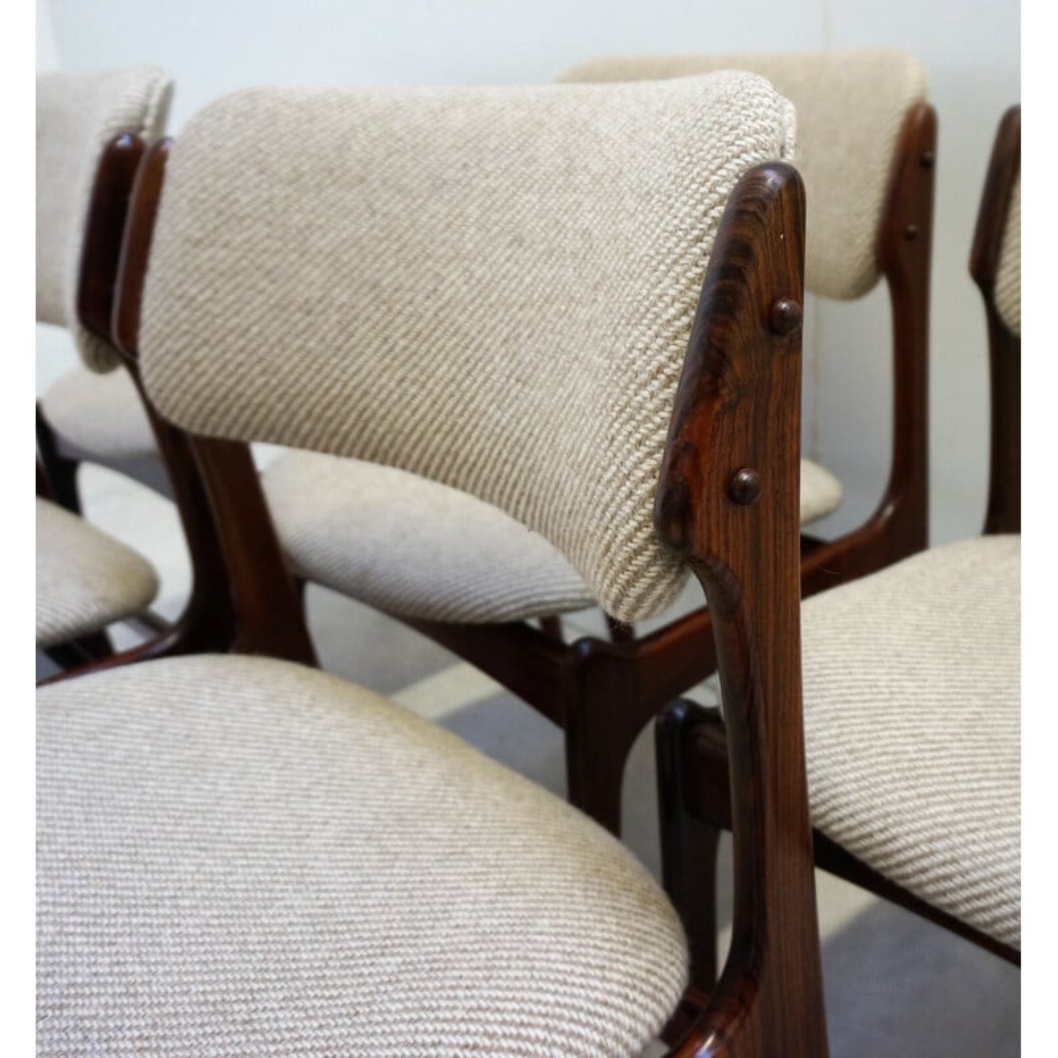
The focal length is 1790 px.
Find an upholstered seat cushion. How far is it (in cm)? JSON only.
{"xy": [431, 541], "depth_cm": 147.0}
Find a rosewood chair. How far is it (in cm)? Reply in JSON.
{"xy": [500, 402], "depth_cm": 102.9}
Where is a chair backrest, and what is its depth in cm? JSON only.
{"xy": [455, 288], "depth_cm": 105.4}
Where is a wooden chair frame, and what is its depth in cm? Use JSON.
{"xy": [713, 544], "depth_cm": 83.8}
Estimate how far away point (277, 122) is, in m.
1.142
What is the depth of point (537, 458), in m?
1.000
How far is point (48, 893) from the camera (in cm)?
97.8
